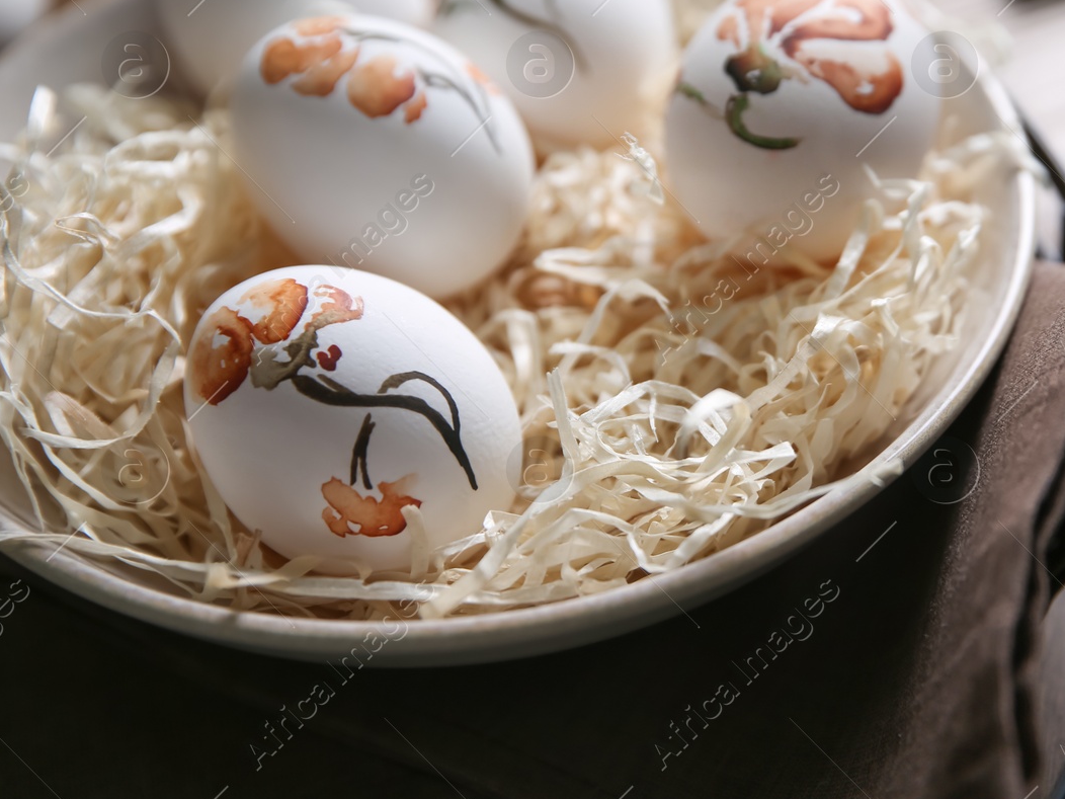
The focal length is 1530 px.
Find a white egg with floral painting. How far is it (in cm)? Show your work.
Pixel: (348, 415)
Edge pixels: (192, 340), (510, 496)
Apparent span = sqrt((510 - 192)^2 + (496 - 340)^2) = 354 px
True span ≈ 5.0 cm
Distance = focal length * true span / apparent span = 1530 * 5.0 / 354 = 21.6 cm
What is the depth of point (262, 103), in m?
0.24
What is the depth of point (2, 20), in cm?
30.5
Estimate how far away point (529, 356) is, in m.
0.24
